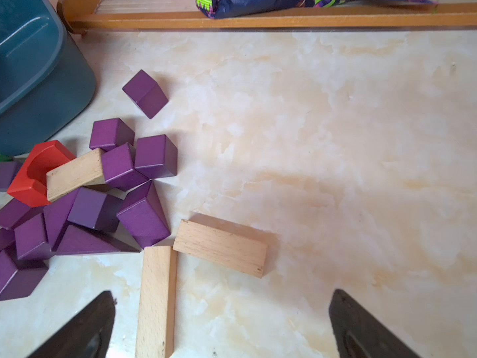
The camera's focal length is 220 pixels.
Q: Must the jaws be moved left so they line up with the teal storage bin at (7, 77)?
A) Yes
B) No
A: A
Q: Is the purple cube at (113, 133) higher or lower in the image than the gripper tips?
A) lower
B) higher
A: B
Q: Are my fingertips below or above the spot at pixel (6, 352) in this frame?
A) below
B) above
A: B
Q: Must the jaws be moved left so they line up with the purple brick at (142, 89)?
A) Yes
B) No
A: A
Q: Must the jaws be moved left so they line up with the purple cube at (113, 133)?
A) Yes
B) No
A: A
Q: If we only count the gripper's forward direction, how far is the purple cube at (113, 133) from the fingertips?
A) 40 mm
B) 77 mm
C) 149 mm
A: C
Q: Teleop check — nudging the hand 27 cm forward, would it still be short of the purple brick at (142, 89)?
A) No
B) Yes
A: A
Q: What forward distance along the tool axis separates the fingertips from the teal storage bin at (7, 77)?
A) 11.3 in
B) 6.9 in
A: A
